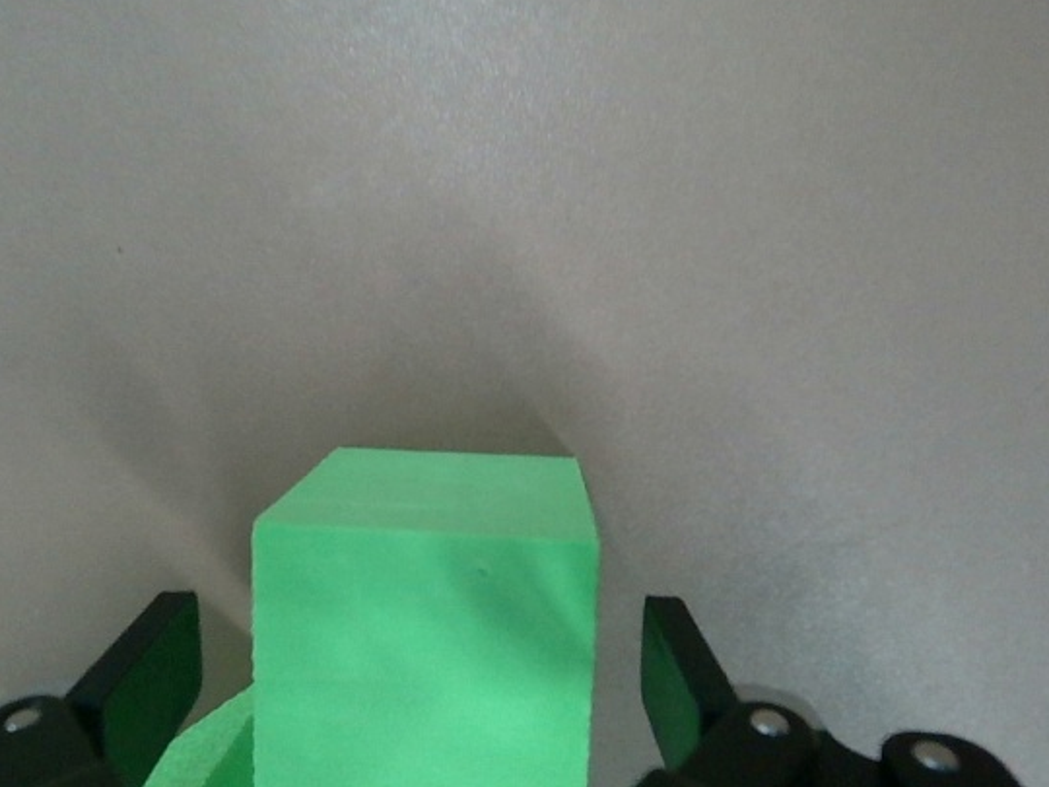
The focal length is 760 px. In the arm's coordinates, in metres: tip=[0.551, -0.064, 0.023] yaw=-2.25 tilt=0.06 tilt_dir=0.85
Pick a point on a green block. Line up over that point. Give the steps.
Green block: pixel (424, 634)
Going straight down, the gripper lands at: (421, 644)
Gap right in the image ~ 0.005 m
Gap up in the image ~ 0.017 m
Image right, in the arm's axes = (cos(yaw), sin(yaw)) = (cos(-2.25), sin(-2.25)) = (-0.628, -0.778)
Image up, in the arm's axes = (-sin(yaw), cos(yaw)) = (0.778, -0.628)
Move = gap right * image right + gap up * image up = 0.005 * (-0.628, -0.778) + 0.017 * (0.778, -0.628) = (0.010, -0.015) m
Goal = tip + move = (0.551, -0.064) + (0.010, -0.015) = (0.561, -0.079) m
Distance to move = sqrt(0.010**2 + (-0.015)**2) = 0.018 m
Lined up before the move (within 0.02 m)? 0.018 < 0.02, so yes
